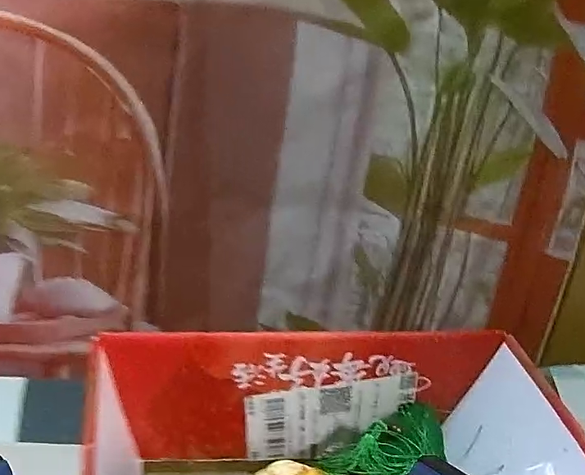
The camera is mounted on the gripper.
- How far does the camera sit from the point at (83, 361) (cm)?
- 64.9 centimetres
- Depth reading at the point at (76, 414) (cm)?
- 47.3 centimetres
- Please tell me the depth of the point at (1, 101) as seen from the camera. Report lengths in cm.
- 53.5 centimetres
